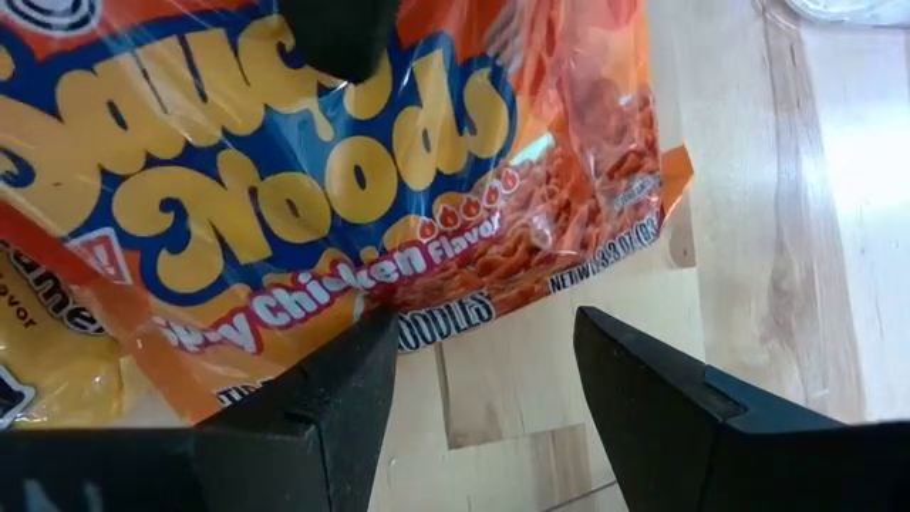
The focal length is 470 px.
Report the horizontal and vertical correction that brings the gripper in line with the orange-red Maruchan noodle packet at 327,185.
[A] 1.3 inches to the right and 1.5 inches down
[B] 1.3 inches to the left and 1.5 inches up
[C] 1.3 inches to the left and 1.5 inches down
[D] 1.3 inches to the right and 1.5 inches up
B
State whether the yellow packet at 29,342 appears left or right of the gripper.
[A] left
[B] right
A
